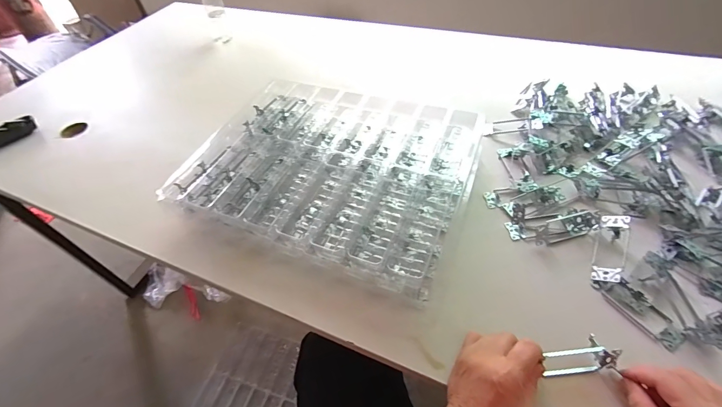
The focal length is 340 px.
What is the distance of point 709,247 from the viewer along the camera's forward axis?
1.548ft

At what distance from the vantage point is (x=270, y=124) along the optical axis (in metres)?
0.631

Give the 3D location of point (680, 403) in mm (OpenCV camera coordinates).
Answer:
(297, 186, 316)

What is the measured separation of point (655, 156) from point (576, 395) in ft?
1.422

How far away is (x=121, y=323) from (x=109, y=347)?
0.090 m

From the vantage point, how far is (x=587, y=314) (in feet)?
1.413

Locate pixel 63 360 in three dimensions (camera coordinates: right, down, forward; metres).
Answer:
(-1.075, 0.566, 1.229)

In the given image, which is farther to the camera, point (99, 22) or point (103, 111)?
point (99, 22)

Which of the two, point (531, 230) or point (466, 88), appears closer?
point (531, 230)

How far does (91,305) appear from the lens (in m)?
1.303

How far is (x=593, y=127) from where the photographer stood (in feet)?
2.058

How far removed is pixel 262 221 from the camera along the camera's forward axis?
50.0 centimetres

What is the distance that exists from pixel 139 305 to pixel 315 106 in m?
1.117

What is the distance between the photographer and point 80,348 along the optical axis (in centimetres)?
126.4

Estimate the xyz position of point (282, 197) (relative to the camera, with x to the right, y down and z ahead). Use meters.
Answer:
(-0.121, -0.009, 0.522)

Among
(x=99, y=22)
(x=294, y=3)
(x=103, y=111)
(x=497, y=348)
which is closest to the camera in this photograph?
(x=497, y=348)

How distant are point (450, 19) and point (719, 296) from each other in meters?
1.783

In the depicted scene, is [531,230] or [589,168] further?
[589,168]

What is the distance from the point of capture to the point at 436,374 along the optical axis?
411 mm

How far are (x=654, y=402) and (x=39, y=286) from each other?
171.3 cm

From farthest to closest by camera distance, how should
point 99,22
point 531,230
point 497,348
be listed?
point 99,22
point 531,230
point 497,348

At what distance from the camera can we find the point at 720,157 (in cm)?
53.9

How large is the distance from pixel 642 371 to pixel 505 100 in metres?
0.556
